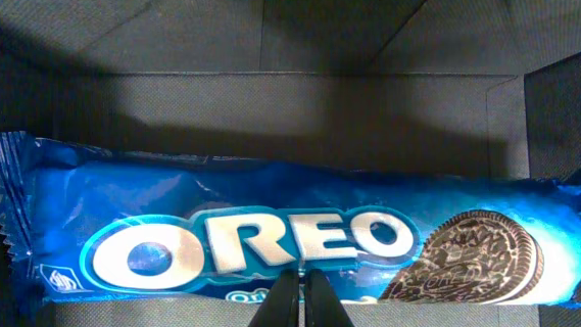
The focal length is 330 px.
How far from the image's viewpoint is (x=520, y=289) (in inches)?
3.82

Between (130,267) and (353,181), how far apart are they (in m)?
0.066

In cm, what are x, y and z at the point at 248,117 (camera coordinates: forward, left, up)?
(13.2, 1.6, 1.8)

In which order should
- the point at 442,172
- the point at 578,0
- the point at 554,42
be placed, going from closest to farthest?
the point at 578,0
the point at 554,42
the point at 442,172

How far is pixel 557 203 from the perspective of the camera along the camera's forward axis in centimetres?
9.8

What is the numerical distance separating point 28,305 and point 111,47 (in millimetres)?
81

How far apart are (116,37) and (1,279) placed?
77 millimetres

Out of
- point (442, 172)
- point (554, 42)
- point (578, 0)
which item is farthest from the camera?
point (442, 172)

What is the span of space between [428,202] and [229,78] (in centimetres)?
8.6

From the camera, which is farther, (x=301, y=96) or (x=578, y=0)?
(x=301, y=96)

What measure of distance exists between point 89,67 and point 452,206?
0.430ft

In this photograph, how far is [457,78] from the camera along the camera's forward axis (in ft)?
0.466

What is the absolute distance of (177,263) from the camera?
91mm

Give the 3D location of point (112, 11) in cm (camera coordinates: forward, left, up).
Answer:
(8.8, 4.7, 4.0)

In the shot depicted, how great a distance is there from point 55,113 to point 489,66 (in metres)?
0.169

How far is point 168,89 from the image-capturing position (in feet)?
0.424

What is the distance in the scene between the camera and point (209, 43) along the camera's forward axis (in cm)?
10.7

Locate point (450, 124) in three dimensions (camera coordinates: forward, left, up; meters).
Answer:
(0.141, -0.069, 0.017)

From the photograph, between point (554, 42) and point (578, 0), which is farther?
point (554, 42)

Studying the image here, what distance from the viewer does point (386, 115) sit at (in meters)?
0.138

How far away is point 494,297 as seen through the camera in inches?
3.87

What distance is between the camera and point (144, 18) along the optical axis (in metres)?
0.092

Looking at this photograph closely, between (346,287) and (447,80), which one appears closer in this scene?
(346,287)
